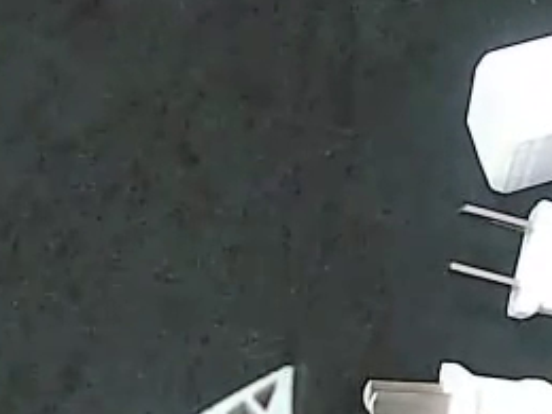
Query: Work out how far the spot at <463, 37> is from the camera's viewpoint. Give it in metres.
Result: around 0.22 m
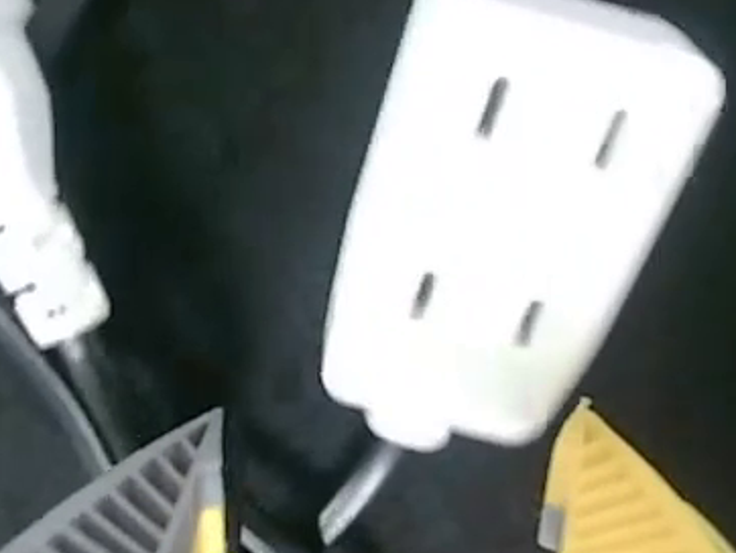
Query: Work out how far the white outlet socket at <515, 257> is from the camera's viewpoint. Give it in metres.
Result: around 0.11 m
